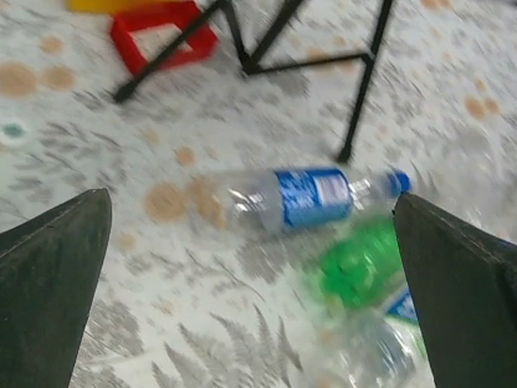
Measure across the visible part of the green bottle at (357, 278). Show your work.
True size ≈ 6.5 cm
Edges: (348, 235), (363, 306)
Size in the image = √((363 − 348)² + (306 − 235)²) = 73 px
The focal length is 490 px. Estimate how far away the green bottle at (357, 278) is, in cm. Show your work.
Distance from the camera = focal length × true size ÷ size in the image = 490 × 6.5 ÷ 73 = 43.6 cm
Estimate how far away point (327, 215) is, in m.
0.468
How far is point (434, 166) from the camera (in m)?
0.627
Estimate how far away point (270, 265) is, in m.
0.473
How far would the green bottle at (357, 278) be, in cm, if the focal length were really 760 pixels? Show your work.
Distance from the camera = focal length × true size ÷ size in the image = 760 × 6.5 ÷ 73 = 67.7 cm
